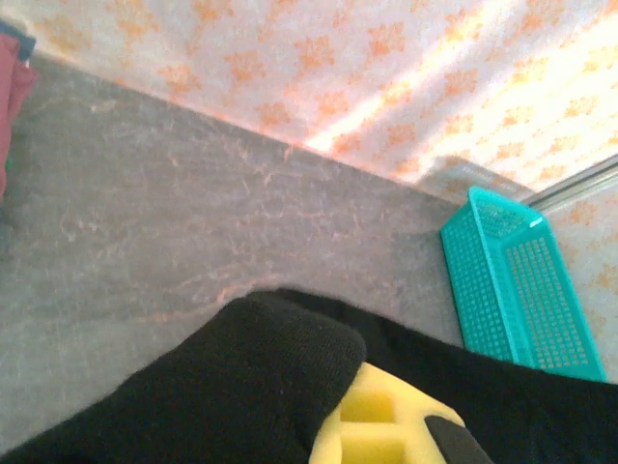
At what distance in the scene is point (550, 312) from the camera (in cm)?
73.5

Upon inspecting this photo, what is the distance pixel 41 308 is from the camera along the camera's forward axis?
36.4 centimetres

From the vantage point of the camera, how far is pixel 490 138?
66.7cm

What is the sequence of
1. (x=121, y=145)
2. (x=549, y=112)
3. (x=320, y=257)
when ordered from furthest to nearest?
(x=549, y=112), (x=320, y=257), (x=121, y=145)

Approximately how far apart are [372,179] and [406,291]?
21.7 centimetres

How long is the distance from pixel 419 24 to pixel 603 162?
20.79 inches

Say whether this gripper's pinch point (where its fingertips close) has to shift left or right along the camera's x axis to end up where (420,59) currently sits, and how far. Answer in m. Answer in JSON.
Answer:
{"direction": "right", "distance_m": 0.157}

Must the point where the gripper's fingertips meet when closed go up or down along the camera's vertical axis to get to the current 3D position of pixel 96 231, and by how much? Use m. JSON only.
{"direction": "up", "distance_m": 0.036}

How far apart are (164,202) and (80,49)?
221 millimetres

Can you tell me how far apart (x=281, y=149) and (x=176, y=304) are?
0.308 meters

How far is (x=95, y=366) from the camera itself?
14.48 inches

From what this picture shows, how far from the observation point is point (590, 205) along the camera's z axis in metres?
0.767

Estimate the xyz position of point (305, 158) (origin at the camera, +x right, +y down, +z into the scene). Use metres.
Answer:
(0.002, -0.126, 0.643)

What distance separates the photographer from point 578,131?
2.158 feet

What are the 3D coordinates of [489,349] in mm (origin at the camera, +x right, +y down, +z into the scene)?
(296, 186, 604)

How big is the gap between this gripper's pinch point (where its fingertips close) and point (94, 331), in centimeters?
36.2

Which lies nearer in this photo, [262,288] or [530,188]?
[262,288]

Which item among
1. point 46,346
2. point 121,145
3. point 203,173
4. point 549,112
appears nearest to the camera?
point 46,346

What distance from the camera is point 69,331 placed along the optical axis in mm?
368

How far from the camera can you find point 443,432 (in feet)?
0.189

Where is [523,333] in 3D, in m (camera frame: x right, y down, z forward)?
(0.442, 0.203, 0.758)

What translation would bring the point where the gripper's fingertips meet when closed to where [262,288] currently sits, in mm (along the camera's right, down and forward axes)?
(-56, 38, 404)

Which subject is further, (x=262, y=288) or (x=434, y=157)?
(x=434, y=157)

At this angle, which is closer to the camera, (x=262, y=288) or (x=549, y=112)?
(x=262, y=288)

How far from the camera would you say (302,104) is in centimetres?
57.7

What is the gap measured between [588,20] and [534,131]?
20.6 centimetres

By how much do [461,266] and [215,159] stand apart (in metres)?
0.460
